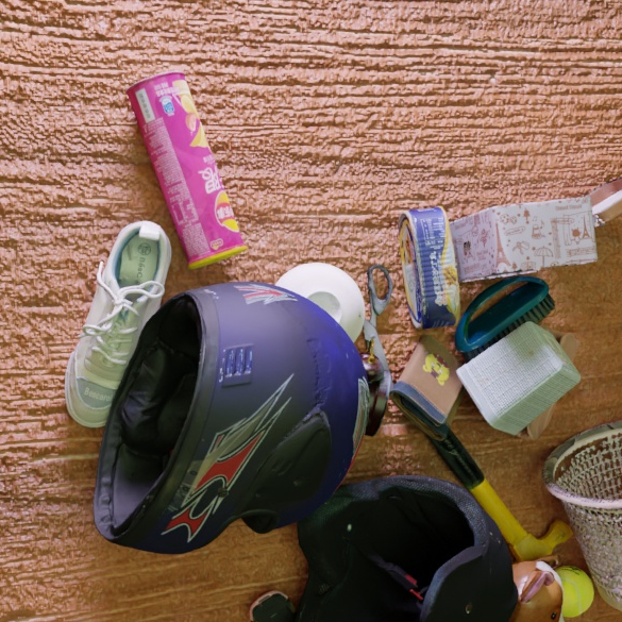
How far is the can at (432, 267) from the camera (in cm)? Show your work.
Edge pixels: (421, 208), (438, 327)
Real size parallel to the image plane ≈ 14.7 cm
Apparent size = √((438 - 421)² + (327 - 208)²) = 120 px
Focal length ≈ 980 px
Depth = focal length · real size / apparent size = 980 · 14.7 / 120 = 120.0 cm
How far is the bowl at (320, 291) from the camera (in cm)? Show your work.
Edge pixels: (283, 274), (362, 332)
Real size parallel to the image plane ≈ 11.6 cm
Apparent size = √((362 - 283)² + (332 - 274)²) = 98 px
Depth = focal length · real size / apparent size = 980 · 11.6 / 98 = 116.0 cm
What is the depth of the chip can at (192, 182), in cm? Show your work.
Edge pixels: (153, 76), (219, 260)
Real size parallel to the image plane ≈ 22.2 cm
Apparent size = √((219 - 153)² + (260 - 76)²) = 195 px
Depth = focal length · real size / apparent size = 980 · 22.2 / 195 = 111.6 cm
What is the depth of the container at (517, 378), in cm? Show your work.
Edge pixels: (478, 410), (565, 350)
Real size parallel to the image plane ≈ 12.8 cm
Apparent size = √((565 - 478)² + (410 - 350)²) = 106 px
Depth = focal length · real size / apparent size = 980 · 12.8 / 106 = 118.3 cm
